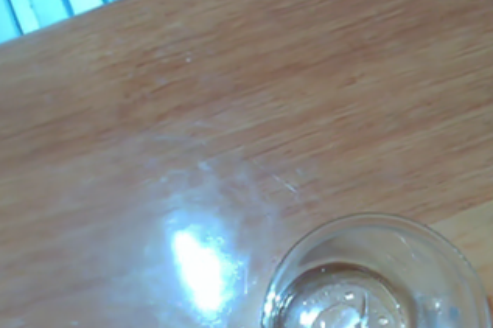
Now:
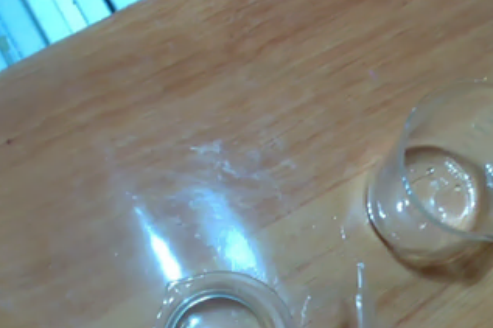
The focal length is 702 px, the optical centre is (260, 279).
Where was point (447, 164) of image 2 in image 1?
[374, 288]
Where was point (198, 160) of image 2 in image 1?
[58, 247]
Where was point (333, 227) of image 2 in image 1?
out of view
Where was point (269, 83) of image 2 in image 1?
[166, 160]
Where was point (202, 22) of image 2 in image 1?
[93, 74]
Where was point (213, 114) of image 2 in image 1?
[89, 191]
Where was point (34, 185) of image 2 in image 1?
out of view
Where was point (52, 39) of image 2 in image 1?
out of view
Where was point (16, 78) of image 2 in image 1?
out of view
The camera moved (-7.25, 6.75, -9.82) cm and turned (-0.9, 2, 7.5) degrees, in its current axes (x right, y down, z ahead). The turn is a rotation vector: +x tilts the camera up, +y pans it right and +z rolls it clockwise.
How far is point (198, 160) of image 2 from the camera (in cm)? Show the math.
Match in image 1: (58, 247)
Lens distortion: small
Without the rotation = (58, 247) rotated by (0.9, -2, -7.5) degrees = (28, 264)
Shift in x = 28 - 198 = -170 px
Pixels from centre = 28 - 260 = -232 px
Depth = (focal length * move right - pixels from centre * move ahead) / shift = (702 * (-7.25) - (-232) * (-9.82)) / (-170) = (-5089.5 - 2278.24) / (-170) = -7367.74 / (-170) = 43.3 cm
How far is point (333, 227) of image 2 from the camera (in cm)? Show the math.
Match in image 1: out of view, so can't triangulate
Depth by eye: about 44.0 cm
